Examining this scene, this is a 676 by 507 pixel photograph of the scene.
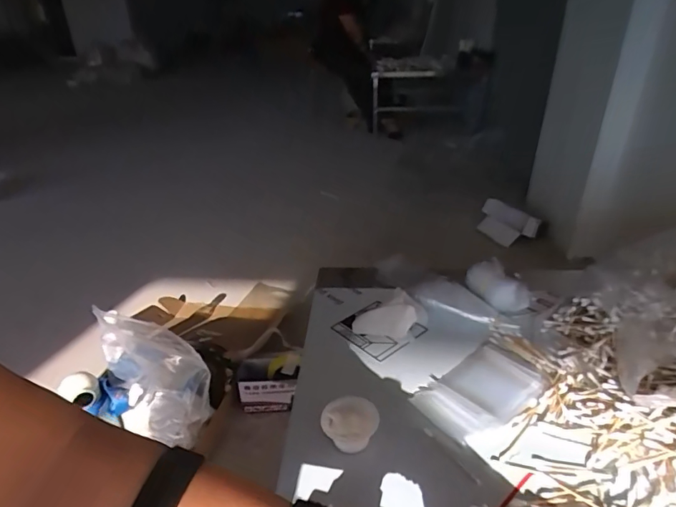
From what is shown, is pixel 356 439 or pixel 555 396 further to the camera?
pixel 555 396

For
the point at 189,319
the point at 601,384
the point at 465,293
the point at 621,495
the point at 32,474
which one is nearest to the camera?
the point at 32,474

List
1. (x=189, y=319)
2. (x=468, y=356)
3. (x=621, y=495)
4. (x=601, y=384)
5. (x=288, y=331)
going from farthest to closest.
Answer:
(x=189, y=319) → (x=288, y=331) → (x=468, y=356) → (x=601, y=384) → (x=621, y=495)

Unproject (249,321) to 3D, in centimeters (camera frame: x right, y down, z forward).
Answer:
(-26.0, 20.1, 131.2)

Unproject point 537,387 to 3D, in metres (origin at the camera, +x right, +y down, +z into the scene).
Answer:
(0.211, 0.142, 0.472)

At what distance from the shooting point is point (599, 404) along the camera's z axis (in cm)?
43.7

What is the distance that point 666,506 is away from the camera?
0.367 metres

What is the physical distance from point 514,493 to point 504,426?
0.224 feet

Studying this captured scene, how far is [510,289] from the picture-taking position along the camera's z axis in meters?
0.593

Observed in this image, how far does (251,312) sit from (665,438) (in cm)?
114.1

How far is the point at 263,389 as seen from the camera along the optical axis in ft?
3.317

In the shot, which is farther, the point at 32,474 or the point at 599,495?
the point at 599,495

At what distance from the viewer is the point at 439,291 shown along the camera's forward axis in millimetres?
611

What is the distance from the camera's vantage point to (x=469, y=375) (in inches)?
19.58

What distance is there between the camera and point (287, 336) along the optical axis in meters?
1.192

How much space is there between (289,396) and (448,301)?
548mm

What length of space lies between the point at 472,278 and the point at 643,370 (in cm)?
25.5

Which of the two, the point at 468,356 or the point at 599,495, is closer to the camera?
the point at 599,495

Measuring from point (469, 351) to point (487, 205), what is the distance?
1.473 meters

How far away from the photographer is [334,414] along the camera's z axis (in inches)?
16.86

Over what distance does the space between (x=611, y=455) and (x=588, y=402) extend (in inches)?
2.02

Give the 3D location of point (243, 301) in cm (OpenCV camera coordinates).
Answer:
(-30.2, 15.5, 143.1)

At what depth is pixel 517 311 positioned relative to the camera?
59.3 centimetres
